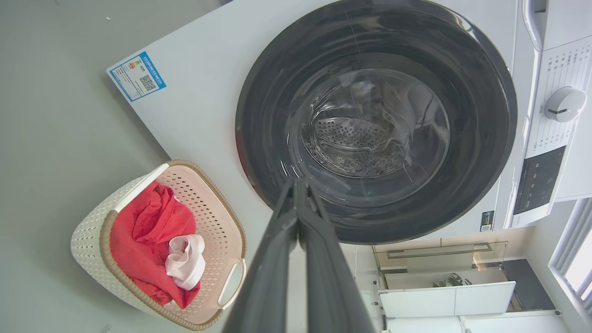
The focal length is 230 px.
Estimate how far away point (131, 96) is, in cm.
47.7
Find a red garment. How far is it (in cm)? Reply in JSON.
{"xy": [155, 218], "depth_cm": 44.8}
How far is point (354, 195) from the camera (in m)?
0.556
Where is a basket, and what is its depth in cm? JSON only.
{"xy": [179, 175], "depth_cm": 47.5}
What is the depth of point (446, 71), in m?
0.330
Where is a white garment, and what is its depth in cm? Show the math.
Position in the image: (186, 262)
Endpoints: (184, 235), (185, 289)
Size in pixels = sqrt((185 - 184)**2 + (289 - 235)**2) = 54 px
True size ~ 11.3 cm
Depth = focal length * true size / size in pixels = 230 * 11.3 / 54 = 48.1 cm
